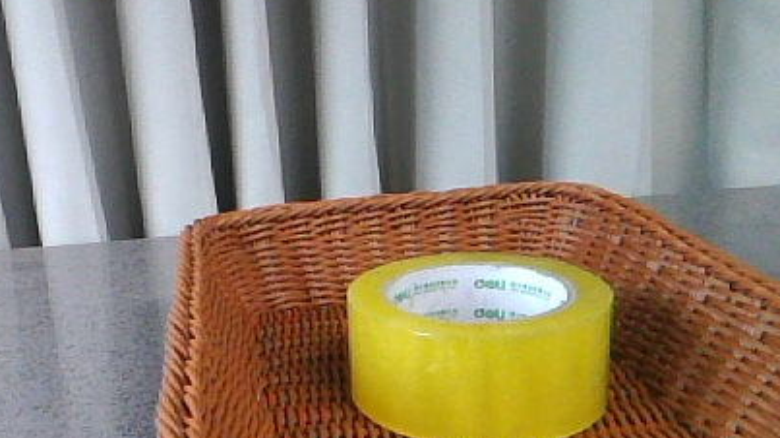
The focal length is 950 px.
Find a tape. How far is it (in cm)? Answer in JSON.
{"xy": [475, 347], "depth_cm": 37.0}
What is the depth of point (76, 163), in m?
0.769
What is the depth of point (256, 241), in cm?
55.9
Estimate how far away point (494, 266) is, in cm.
44.7
